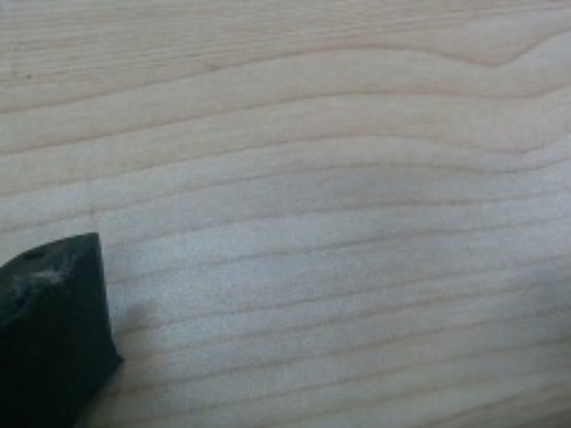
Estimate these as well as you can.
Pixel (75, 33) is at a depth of 5.4 inches.
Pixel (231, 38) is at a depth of 5.3 inches.
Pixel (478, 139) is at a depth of 4.7 inches.
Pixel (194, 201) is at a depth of 4.5 inches.
